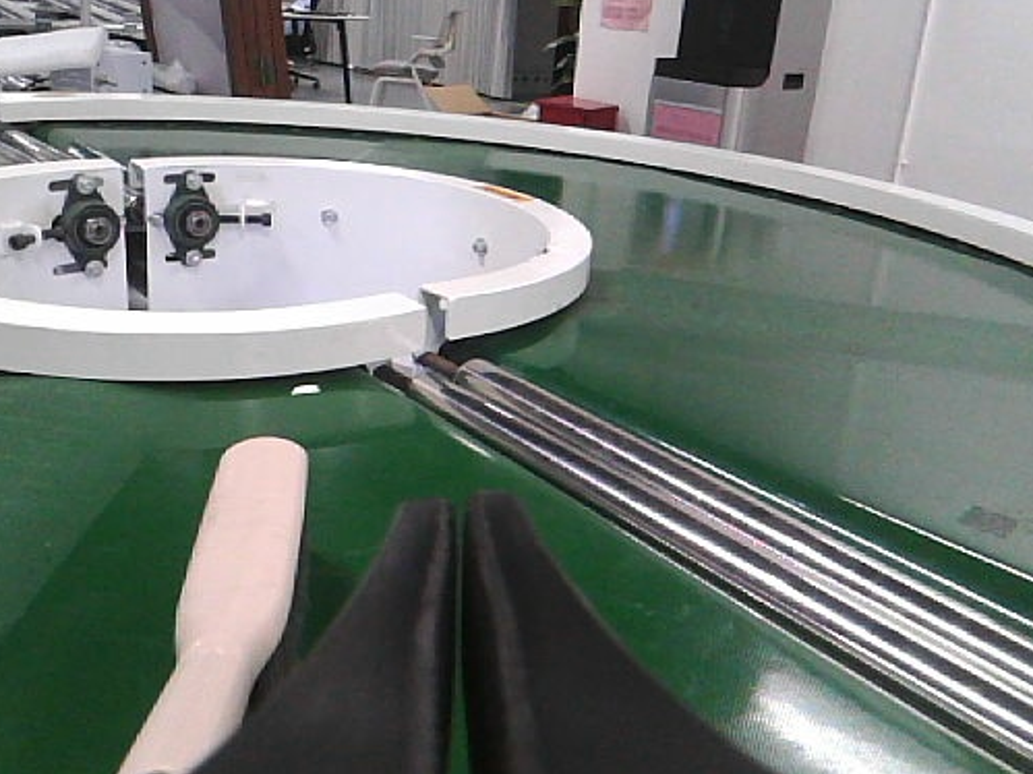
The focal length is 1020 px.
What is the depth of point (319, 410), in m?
0.612
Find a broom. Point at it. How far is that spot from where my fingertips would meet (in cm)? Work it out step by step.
Where the fingertips would meet: at (455, 565), depth ≈ 12.0 cm
Broom: at (232, 576), depth ≈ 34.3 cm
Forward = object depth - fingertip depth = 34.3 - 12.0 = 22.3 cm
Right of the fingertips ≈ -7.5 cm
Down from the fingertips ≈ 5.9 cm
Straight-line distance = sqrt(forward^2 + right^2 + down^2) = sqrt(22.3^2 + (-7.5)^2 + 5.9^2) = 24.3 cm
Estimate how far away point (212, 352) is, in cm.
62.2
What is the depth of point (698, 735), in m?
0.070
